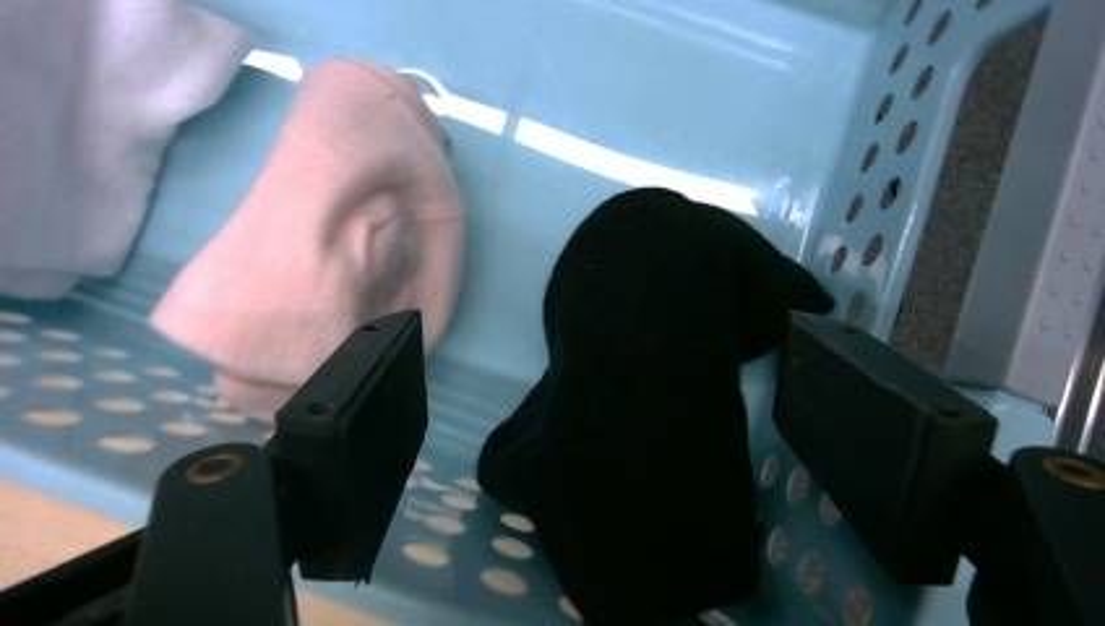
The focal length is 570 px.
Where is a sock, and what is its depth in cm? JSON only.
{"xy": [332, 254], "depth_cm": 12.3}
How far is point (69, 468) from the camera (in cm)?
9.4
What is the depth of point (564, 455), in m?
0.12
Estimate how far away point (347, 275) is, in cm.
12.5
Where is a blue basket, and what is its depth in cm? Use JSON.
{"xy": [772, 105], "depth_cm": 18.0}
